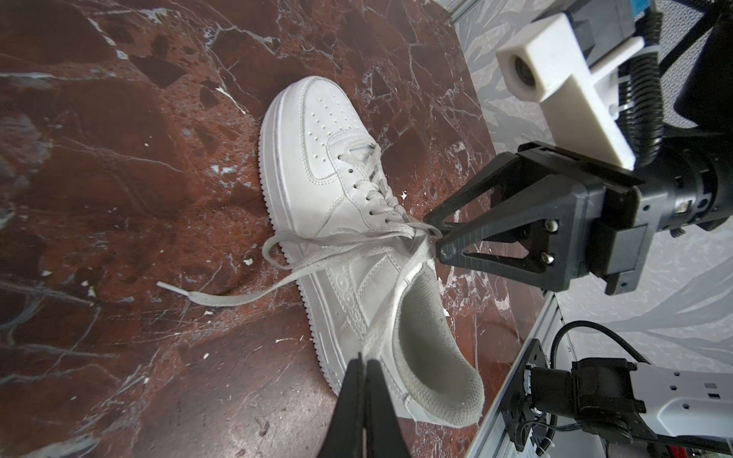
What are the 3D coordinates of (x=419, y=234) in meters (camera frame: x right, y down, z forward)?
(0.036, 0.004, 0.172)

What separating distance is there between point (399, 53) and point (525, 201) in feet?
1.27

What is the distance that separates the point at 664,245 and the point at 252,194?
780 mm

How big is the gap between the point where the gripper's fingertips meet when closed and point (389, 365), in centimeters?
7.8

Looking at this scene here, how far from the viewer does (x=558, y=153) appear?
17.2 cm

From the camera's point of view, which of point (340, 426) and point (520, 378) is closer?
point (340, 426)

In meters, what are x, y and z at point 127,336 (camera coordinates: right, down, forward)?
(-0.139, 0.060, 0.150)

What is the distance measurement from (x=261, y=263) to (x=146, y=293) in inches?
2.84

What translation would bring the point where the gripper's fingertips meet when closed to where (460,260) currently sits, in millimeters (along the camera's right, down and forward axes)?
(62, -31, 71)

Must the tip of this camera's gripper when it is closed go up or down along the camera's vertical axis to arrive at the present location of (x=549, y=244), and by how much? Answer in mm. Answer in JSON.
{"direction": "up", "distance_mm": 42}

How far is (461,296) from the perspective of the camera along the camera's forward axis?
38.9cm

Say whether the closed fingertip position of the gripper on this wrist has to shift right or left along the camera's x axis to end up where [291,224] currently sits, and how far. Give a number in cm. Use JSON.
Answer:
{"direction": "left", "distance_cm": 5.8}

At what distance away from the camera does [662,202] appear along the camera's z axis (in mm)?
123

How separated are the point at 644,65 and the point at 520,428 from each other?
1.480ft

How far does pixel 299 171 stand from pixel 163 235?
0.330ft

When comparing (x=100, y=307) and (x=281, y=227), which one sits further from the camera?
(x=281, y=227)

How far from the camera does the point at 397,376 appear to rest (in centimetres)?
16.4

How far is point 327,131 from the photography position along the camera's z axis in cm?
21.1

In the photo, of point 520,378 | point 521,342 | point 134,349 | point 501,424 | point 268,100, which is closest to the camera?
point 134,349

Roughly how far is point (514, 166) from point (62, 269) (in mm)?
281

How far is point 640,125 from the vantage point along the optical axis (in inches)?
5.26

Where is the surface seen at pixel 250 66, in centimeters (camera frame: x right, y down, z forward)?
(-10.8, -14.2, 24.3)

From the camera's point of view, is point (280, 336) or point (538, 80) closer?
point (538, 80)

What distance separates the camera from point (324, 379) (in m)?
0.22

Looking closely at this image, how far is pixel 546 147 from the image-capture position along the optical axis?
184 millimetres

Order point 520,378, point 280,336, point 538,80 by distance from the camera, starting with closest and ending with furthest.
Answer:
point 538,80 < point 280,336 < point 520,378

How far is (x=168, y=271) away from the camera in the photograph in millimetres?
170
